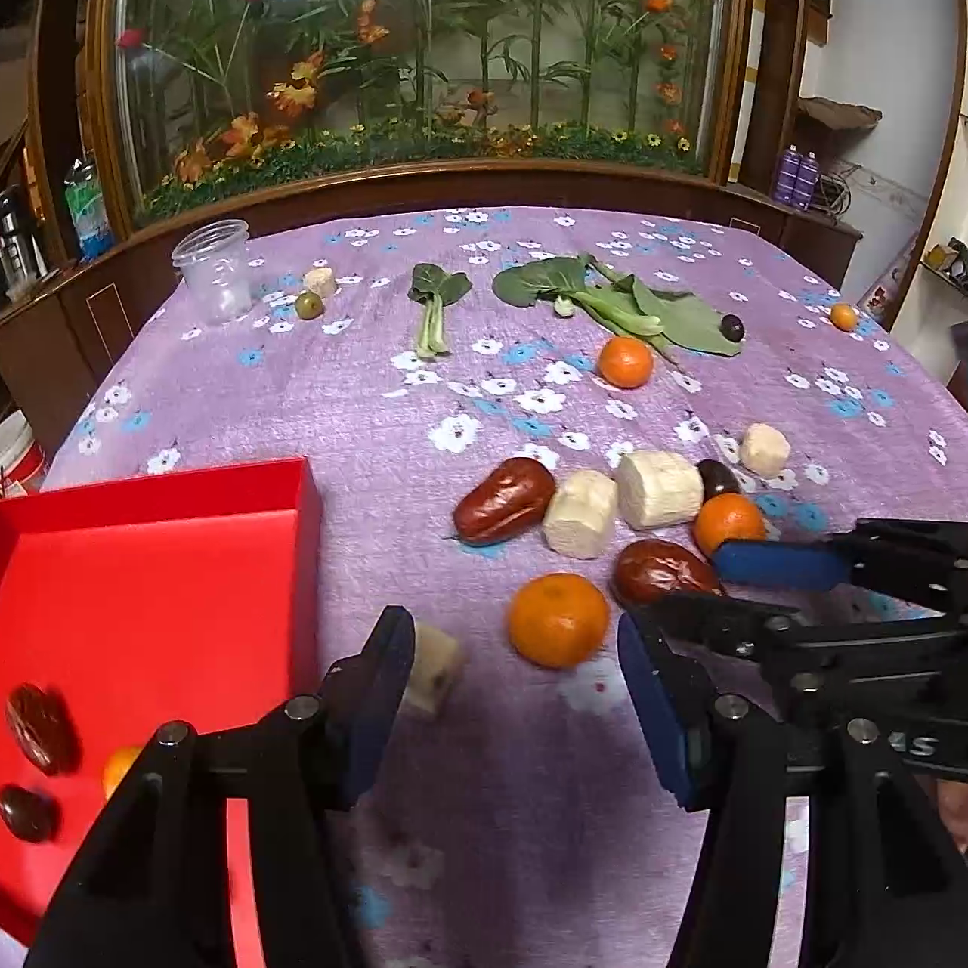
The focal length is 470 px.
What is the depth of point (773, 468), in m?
0.24
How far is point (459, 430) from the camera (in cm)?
25.0
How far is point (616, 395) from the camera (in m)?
0.28
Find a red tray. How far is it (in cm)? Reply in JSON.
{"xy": [141, 576], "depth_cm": 17.0}
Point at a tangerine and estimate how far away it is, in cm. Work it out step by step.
Location: (558, 619)
Opposite edges: (510, 602), (604, 638)
Span in the image = √((604 − 510)² + (638 − 602)²) = 101 px
Physical span ≈ 3.6 cm
Distance from the camera = focal length × physical span / span in the image = 470 × 3.6 / 101 = 16.8 cm
